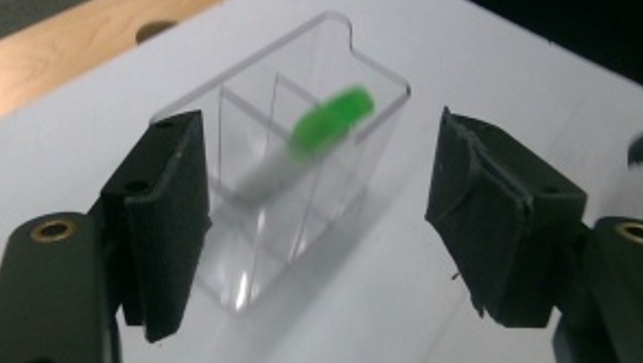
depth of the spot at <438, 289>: 28.3 cm.
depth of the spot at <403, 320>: 26.6 cm.
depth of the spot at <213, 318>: 24.5 cm.
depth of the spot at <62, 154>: 29.1 cm.
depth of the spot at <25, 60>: 35.1 cm.
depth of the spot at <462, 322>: 27.3 cm.
